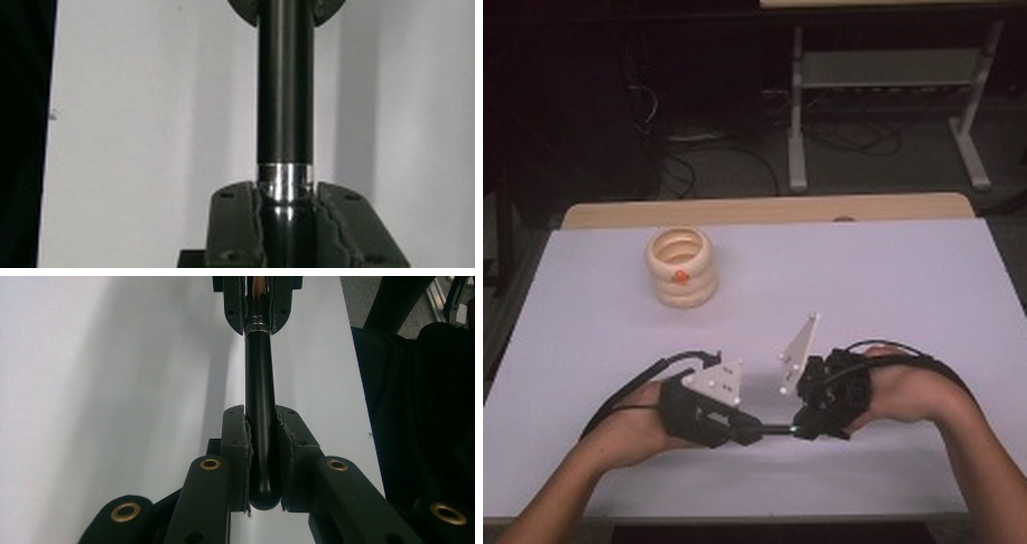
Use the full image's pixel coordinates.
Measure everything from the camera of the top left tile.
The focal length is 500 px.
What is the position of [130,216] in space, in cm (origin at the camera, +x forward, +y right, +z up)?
(16.3, -3.6, -2.8)

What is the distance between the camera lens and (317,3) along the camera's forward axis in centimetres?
10.4

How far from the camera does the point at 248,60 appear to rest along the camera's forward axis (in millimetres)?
171

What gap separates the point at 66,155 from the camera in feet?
0.557

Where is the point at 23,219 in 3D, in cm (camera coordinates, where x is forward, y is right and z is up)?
(26.0, -11.4, -4.6)

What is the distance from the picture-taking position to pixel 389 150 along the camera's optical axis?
16.0cm

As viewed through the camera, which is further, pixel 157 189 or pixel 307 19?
pixel 157 189

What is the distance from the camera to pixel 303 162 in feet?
0.320

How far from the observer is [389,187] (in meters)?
0.157

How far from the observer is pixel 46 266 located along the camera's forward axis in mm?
162

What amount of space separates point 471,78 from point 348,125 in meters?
0.042

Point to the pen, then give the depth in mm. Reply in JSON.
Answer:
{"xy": [284, 60], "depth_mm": 98}

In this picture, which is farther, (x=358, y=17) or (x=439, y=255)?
(x=358, y=17)

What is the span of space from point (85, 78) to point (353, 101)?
9.2 centimetres

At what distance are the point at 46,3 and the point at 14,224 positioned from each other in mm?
121

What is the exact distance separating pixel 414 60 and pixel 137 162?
98 millimetres

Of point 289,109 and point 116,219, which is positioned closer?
point 289,109

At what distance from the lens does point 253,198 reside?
9.7cm
